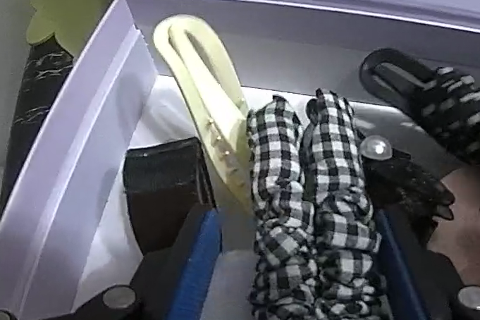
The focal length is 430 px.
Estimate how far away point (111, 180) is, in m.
0.171
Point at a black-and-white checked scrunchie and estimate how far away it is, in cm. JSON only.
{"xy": [318, 285], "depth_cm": 9.9}
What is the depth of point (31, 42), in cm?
22.9
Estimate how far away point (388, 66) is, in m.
0.160
